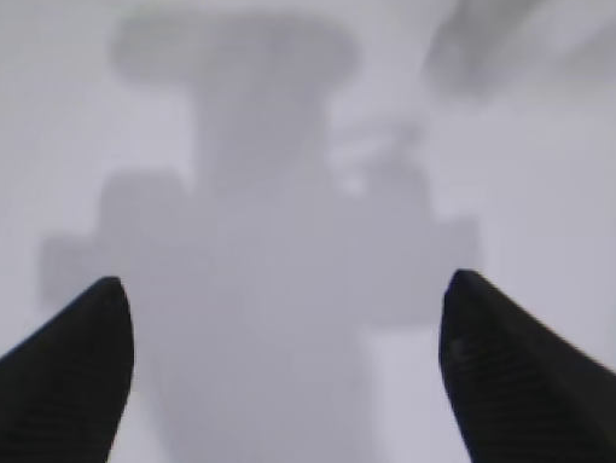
Q1. camera to pixel (307,106) distance pls
A rough figure will do.
A1. about 195 mm

Q2. Could you check which is nearer to the camera, pixel (546,420) or pixel (315,163)?
A2. pixel (546,420)

Q3. Distance of pixel (582,363) from the lens? A rough figure will do.
A3. about 83 mm

Q4. Pixel (348,169) — depth? A rough figure will do.
A4. about 189 mm

